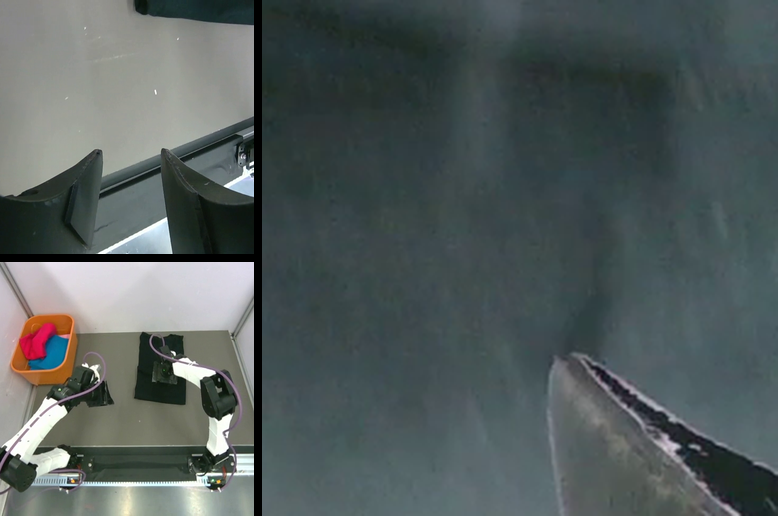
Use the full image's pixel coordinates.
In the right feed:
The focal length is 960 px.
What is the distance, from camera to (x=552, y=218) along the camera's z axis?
14.0 centimetres

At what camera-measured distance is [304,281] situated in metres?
0.140

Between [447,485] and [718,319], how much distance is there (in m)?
0.052

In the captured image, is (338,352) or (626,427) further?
(338,352)

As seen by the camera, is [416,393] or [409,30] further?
[416,393]

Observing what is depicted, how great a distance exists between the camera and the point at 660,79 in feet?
0.433

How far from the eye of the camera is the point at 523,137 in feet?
0.439

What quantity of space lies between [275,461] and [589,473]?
0.058 meters

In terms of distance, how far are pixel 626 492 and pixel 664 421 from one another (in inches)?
0.43

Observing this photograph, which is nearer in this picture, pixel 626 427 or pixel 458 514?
pixel 626 427

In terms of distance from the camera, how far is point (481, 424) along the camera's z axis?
157 mm

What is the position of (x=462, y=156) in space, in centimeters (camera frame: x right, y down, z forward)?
(-0.8, -1.4, 13.4)

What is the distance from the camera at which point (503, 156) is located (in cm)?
13.5

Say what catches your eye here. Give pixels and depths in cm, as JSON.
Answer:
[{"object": "dark cloth", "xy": [390, 94], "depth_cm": 12.8}]

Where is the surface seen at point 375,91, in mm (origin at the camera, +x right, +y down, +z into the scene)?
(-20, -23, 127)

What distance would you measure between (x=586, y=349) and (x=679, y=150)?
0.034m

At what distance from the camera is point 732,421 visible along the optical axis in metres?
0.159

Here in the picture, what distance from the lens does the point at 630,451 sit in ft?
0.361
